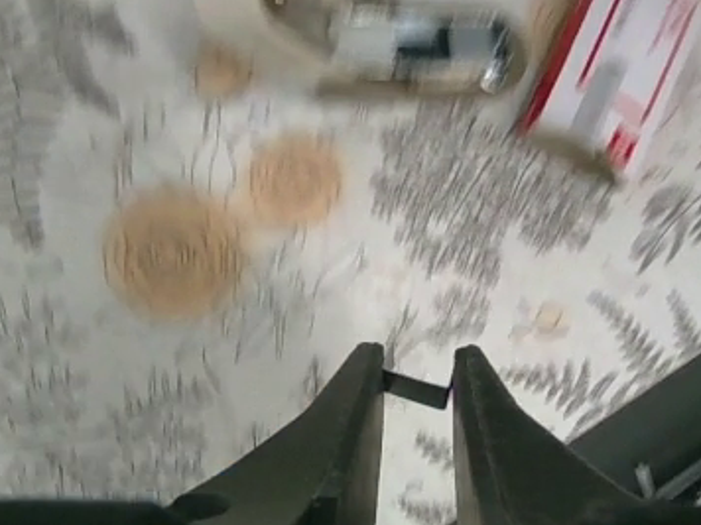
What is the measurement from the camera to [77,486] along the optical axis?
22.9 centimetres

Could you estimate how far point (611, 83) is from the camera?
0.22m

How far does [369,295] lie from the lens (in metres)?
0.24

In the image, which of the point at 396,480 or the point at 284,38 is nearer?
the point at 284,38

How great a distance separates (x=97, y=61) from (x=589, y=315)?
169 millimetres

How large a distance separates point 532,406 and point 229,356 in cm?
9.6

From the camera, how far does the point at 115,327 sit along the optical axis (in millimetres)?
230

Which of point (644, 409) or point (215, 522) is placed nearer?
point (215, 522)

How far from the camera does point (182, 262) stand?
0.761 ft

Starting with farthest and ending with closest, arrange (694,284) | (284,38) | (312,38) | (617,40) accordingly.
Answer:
(694,284) → (617,40) → (312,38) → (284,38)

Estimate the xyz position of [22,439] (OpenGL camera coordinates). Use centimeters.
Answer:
(-9.3, -5.1, -22.8)

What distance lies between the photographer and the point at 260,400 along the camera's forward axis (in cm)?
23.3

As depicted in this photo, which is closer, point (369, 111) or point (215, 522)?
point (215, 522)

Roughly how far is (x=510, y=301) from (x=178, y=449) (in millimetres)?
110

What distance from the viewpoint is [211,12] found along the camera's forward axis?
0.548ft

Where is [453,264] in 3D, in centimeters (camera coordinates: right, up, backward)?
(3.3, -0.1, -23.8)

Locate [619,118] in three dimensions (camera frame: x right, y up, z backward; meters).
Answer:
(0.081, 0.044, -0.225)

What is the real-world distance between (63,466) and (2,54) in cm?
12.0

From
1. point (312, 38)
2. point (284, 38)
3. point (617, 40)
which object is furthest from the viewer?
point (617, 40)

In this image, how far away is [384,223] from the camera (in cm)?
23.7

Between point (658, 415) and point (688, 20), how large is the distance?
0.422ft

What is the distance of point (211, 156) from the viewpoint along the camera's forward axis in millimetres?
233

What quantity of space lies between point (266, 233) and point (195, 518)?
6.56 inches
